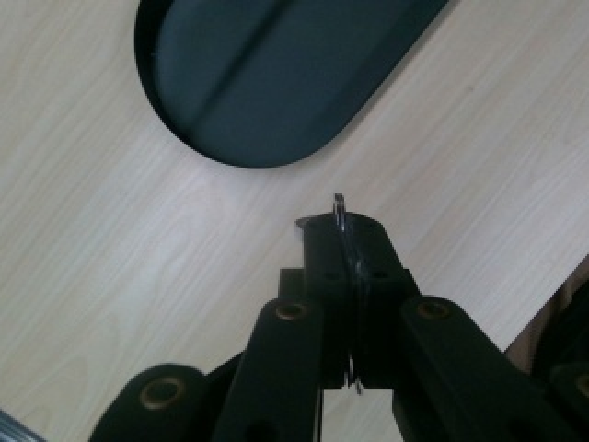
**What's the depth to point [177, 201]?**
The depth is 291 mm.

**Which of point [418, 310] and point [485, 240] is at the greater distance from the camera?**
I think point [485, 240].

**What's the camera depth reading for the tray at [280, 83]?**
The camera is 282 mm from the tray at [280, 83].

**How far into the scene is point [148, 229], counting from the camera?**
About 293 mm from the camera.

**How far is the tray at [280, 83] to point [148, 229]?**
Around 142 mm.

**What's the distance to point [295, 146] from the camera position?**
Its depth is about 287 mm.

**Does point [405, 105] sit beyond the 140 mm mark from the camera?**
Yep.

